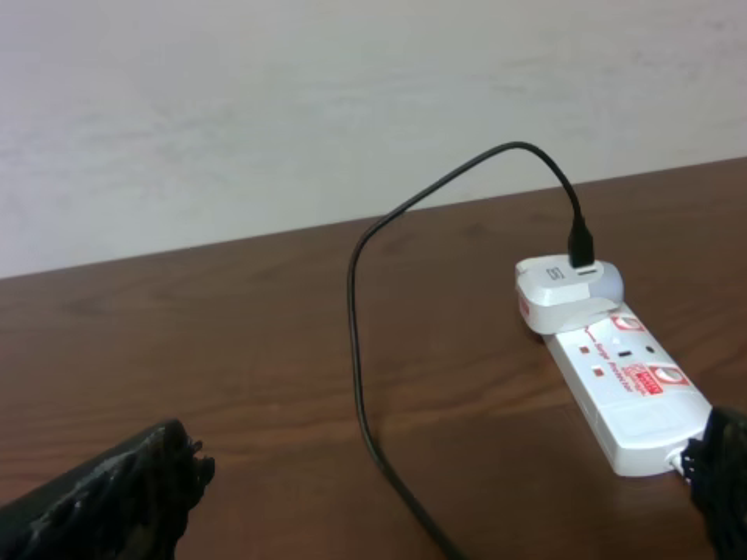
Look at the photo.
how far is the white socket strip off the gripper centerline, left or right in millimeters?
116 mm right
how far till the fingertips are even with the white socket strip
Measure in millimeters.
154 mm
